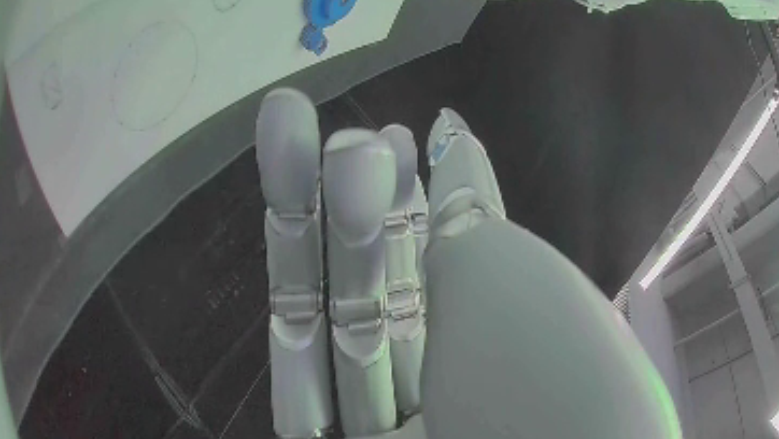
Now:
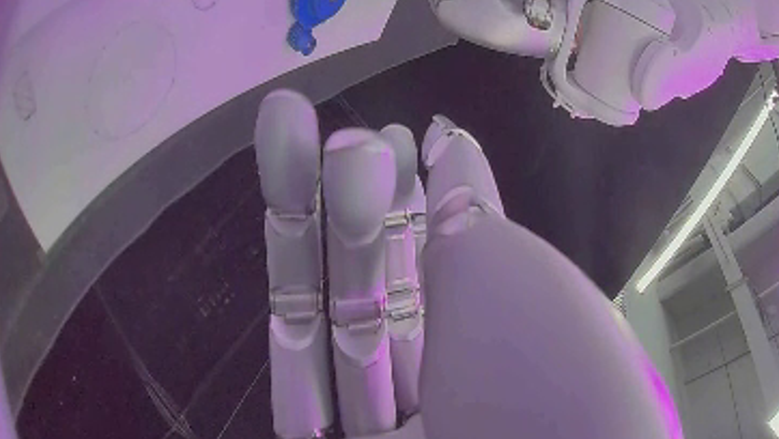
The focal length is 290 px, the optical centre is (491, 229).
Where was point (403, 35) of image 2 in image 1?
[408, 36]
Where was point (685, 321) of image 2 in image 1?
[688, 319]
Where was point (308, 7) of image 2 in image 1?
[320, 9]
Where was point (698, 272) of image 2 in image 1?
[702, 269]
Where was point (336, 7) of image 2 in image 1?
[347, 9]
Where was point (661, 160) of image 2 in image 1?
[664, 157]
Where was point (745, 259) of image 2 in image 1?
[749, 257]
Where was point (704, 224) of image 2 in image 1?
[709, 222]
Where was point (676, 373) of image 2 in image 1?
[680, 370]
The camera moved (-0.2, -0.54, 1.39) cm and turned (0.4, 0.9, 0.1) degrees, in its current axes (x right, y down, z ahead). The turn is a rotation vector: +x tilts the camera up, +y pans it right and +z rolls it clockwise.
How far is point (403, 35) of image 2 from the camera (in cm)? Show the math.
In image 1: (408, 36)
Lens distortion: too large to triangulate
Estimated depth ≈ 42.1 cm
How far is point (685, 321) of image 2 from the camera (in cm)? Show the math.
In image 1: (688, 319)
Lens distortion: too large to triangulate
Estimated depth ≈ 255.4 cm
